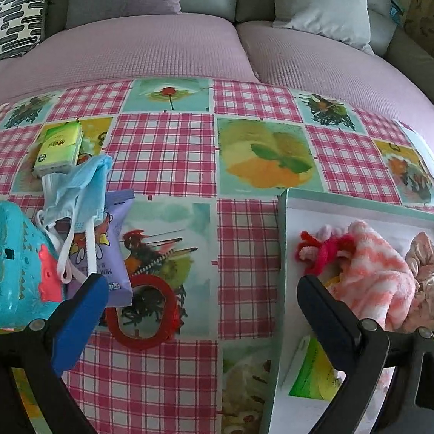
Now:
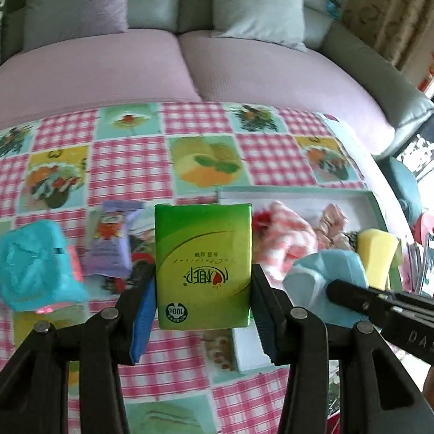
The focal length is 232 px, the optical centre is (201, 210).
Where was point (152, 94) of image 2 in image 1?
[202, 72]
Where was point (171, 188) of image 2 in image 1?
[214, 182]
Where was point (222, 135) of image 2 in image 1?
[289, 123]
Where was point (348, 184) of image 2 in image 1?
[432, 209]
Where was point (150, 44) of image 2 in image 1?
[205, 26]
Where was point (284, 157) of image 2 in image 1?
[364, 163]
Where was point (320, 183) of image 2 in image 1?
[404, 203]
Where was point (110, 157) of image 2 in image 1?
[137, 134]
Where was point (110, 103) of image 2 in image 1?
[149, 76]
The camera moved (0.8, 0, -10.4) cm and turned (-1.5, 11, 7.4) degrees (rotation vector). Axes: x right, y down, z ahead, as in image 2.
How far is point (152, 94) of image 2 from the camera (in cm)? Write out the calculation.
Match in image 1: (202, 72)
Lens distortion: too large to triangulate
Estimated depth ~ 44.5 cm
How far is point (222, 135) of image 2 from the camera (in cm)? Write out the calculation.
Match in image 1: (289, 123)
Lens distortion: too large to triangulate
Estimated depth ~ 39.2 cm
